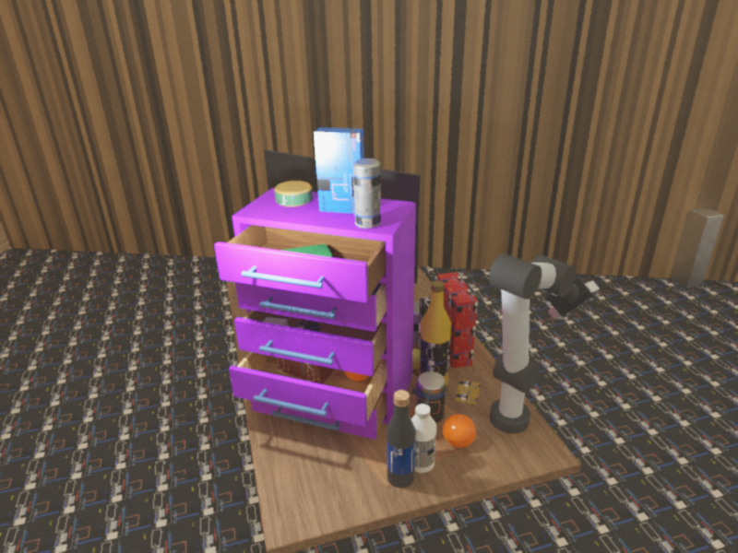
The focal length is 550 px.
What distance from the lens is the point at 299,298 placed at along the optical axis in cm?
116.5

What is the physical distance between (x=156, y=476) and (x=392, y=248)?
1.842 m

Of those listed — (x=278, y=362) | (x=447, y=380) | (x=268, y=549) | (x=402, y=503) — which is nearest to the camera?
(x=268, y=549)

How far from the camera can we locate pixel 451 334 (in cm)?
149.3

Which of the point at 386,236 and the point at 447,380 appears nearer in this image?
the point at 386,236

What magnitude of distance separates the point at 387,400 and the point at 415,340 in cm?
34.5

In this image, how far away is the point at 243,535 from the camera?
2.116 meters

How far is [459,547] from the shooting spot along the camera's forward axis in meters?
2.050

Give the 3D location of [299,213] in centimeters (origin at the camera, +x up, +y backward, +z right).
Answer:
(13.8, -120.2, -15.2)

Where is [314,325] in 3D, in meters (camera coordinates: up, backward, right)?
(-0.120, -1.337, -0.134)

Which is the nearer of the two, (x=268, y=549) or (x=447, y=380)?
(x=268, y=549)

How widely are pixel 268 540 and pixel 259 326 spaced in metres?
0.429

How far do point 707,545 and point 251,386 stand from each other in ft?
6.154

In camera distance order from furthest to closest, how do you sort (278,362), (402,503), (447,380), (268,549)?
(447,380) → (278,362) → (402,503) → (268,549)

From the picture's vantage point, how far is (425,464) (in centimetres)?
119.5

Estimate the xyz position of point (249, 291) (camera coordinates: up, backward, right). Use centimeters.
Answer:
(-3.3, -120.2, -26.1)

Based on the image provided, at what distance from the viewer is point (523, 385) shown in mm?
1225

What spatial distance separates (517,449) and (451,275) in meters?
0.508

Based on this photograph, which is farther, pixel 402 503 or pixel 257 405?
pixel 257 405

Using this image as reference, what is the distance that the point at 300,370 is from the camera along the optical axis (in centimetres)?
130.5

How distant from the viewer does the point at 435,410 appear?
131.0 centimetres

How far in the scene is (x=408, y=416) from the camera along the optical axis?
43.33 inches

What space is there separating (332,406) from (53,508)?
1.741m
